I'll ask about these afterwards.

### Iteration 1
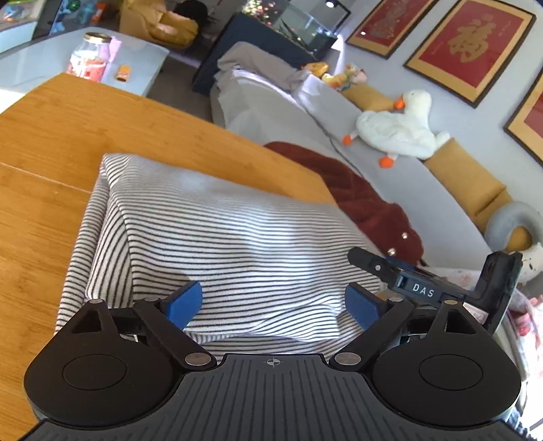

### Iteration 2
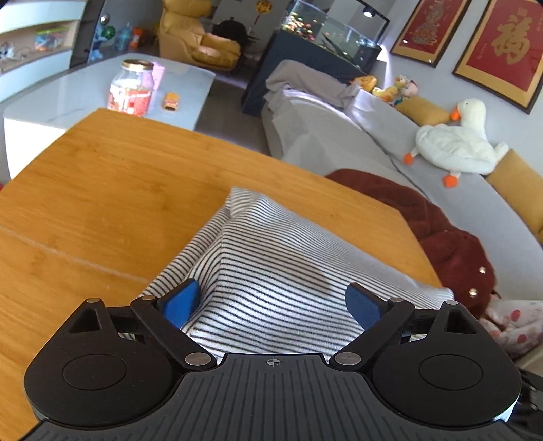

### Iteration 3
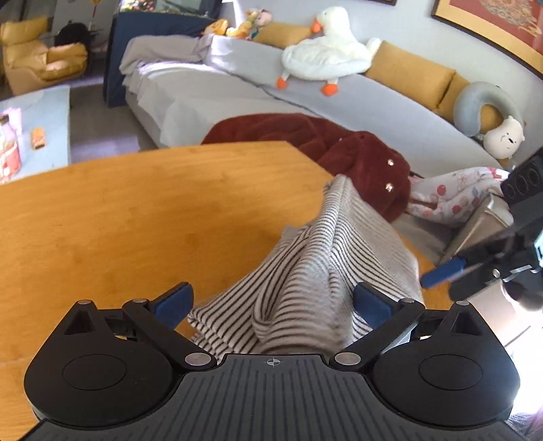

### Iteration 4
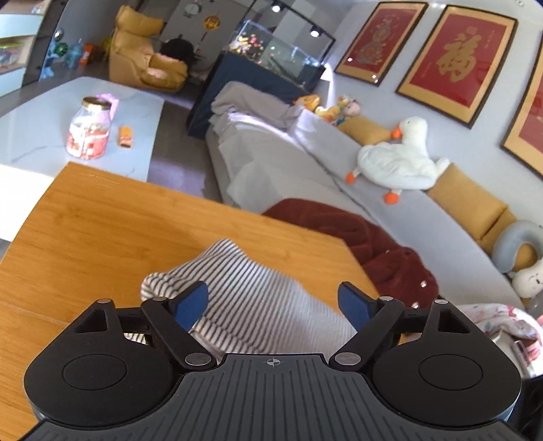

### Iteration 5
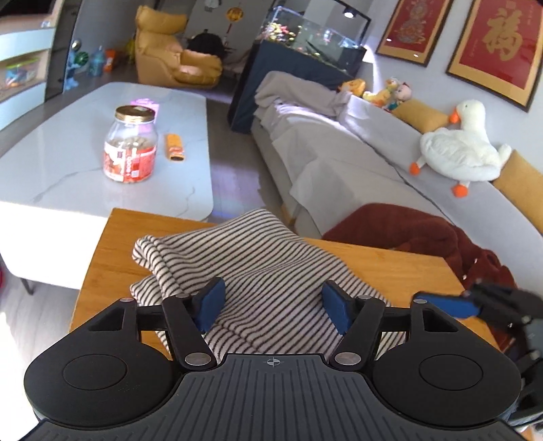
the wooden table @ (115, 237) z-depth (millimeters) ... 219
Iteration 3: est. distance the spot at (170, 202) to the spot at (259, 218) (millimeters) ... 109
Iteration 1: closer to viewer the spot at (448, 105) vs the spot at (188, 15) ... spot at (448, 105)
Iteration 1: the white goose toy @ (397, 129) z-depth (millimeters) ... 1127
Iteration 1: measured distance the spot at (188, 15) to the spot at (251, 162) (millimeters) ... 3609
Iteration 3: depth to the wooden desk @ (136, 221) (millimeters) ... 246
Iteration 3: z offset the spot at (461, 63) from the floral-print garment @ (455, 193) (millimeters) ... 238
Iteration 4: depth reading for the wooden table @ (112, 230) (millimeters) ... 266
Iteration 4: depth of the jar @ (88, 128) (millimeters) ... 472
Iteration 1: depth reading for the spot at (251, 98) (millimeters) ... 1218
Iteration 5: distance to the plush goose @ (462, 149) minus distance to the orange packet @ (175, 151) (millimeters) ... 323
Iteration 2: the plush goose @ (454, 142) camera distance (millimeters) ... 953
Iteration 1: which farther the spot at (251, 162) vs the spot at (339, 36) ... spot at (339, 36)
